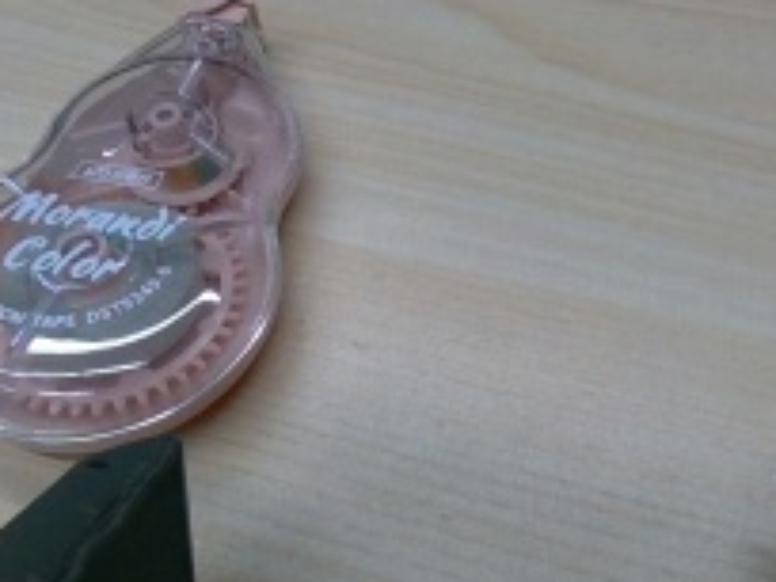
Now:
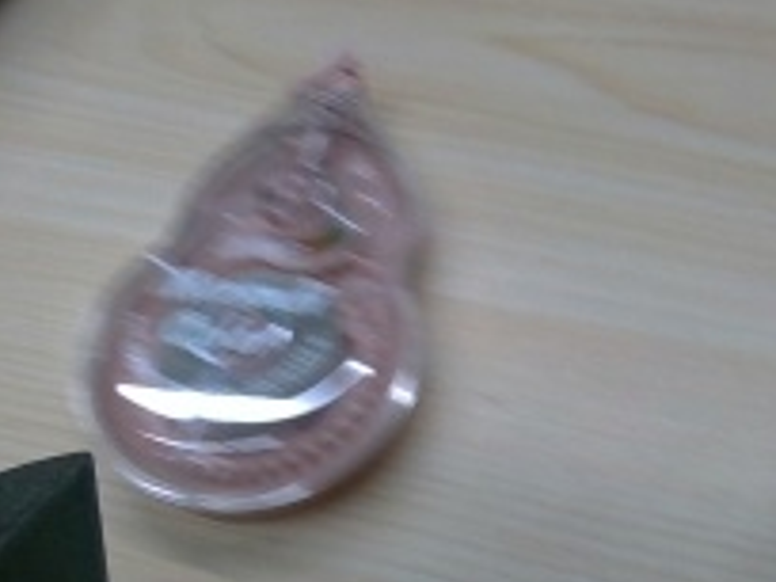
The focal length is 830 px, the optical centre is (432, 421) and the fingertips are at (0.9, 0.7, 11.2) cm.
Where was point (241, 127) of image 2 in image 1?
[124, 56]
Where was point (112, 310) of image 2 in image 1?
out of view
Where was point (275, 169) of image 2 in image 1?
[151, 98]
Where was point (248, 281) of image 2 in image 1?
[106, 211]
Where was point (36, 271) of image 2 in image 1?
out of view
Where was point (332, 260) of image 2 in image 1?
[201, 194]
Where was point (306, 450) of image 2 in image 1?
[148, 388]
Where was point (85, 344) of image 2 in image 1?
out of view
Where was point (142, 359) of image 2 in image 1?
out of view
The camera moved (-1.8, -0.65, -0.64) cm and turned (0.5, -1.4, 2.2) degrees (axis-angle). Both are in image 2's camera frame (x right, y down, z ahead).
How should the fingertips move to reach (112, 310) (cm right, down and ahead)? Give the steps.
Same point in image 1: out of view, so can't triangulate
Depth by eye: about 13.0 cm
Right of the camera = (x - centre x) * depth / focal length = (112 - 432) * 13.0 / 830 = -5.0 cm
Down from the camera = (y - centre y) * depth / focal length = (310 - 421) * 13.0 / 830 = -1.7 cm
Offset = (right, down, depth) - fingertips = (-5.0, -1.7, 13.0) - (0.9, 0.7, 11.2) = (-5.9, -2.4, 1.8) cm
Between the fingers? no
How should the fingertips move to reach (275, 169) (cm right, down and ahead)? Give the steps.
Same point in image 1: (151, 98)
Lens distortion: small
Without the rotation = (151, 98) rotated by (-0.5, 1.4, -2.2) degrees = (162, 119)
Disparity in x = 162 - 275 = -113 px
Pixels from centre = 162 - 432 = -270 px
Depth = (focal length * move right - pixels from centre * move ahead) / disparity = (830 * (-1.8) - (-270) * (-0.64)) / (-113) = (-1494 - 172.8) / (-113) = -1666.8 / (-113) = 14.8 cm
Right of the camera = (x - centre x) * depth / focal length = (275 - 432) * 14.8 / 830 = -2.8 cm
Down from the camera = (y - centre y) * depth / focal length = (169 - 421) * 14.8 / 830 = -4.5 cm
Offset = (right, down, depth) - fingertips = (-2.8, -4.5, 14.8) - (0.9, 0.7, 11.2) = (-3.7, -5.2, 3.6) cm
Between the fingers? no
